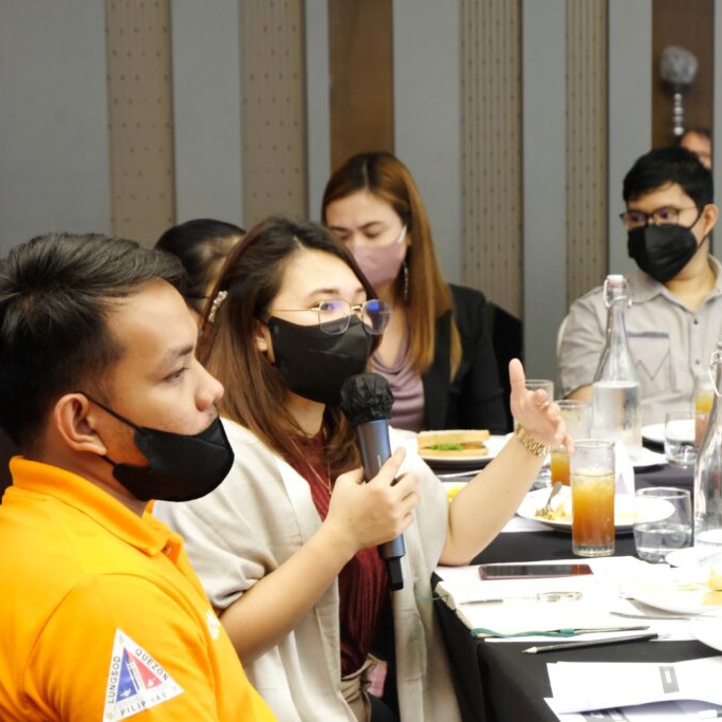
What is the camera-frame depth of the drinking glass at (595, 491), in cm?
315.5
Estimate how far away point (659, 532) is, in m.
3.12
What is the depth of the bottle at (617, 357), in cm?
383.6
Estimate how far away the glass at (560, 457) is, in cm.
358.3
